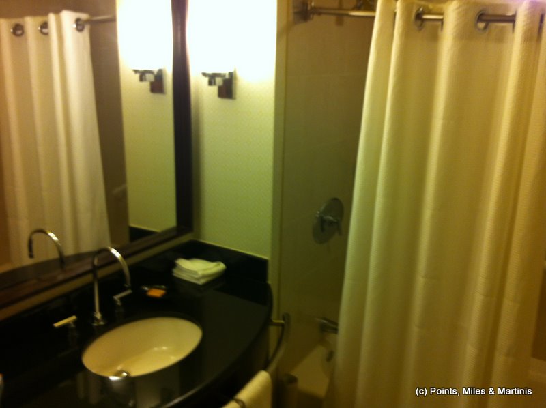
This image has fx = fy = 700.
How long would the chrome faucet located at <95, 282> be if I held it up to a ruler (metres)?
It's 0.22 metres long.
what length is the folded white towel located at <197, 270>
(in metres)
My estimate is 0.16 metres.
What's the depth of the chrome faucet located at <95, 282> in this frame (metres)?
Approximately 1.98 metres.
